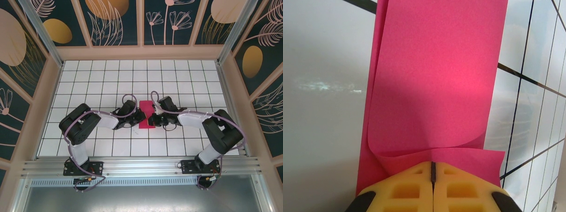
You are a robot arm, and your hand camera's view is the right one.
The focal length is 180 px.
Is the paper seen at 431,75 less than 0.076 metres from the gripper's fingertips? yes
